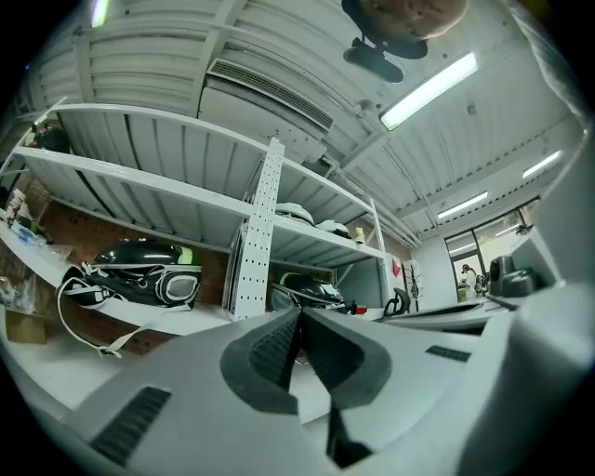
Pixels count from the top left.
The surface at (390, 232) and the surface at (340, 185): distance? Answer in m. 1.973
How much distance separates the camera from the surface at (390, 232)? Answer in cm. 287.0
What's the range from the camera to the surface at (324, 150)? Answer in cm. 132.9
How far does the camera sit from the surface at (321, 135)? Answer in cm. 123.6
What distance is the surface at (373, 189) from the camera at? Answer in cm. 222.2
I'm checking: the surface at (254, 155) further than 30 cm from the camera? Yes.
